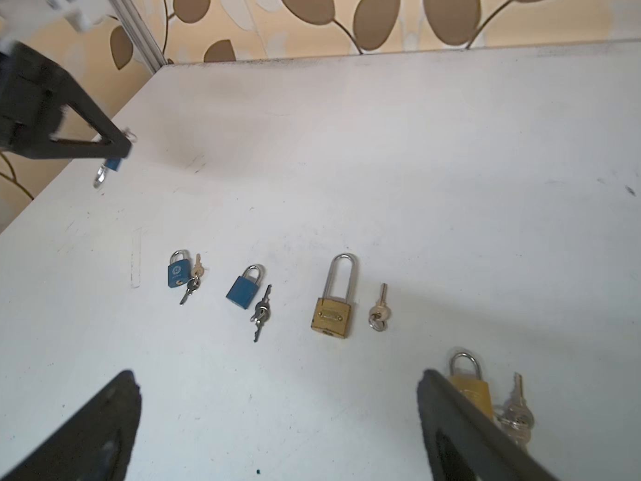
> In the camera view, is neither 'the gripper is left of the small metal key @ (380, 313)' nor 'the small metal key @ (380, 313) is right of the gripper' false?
yes
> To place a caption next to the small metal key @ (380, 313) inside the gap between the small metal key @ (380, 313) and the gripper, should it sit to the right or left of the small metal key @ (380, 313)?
left
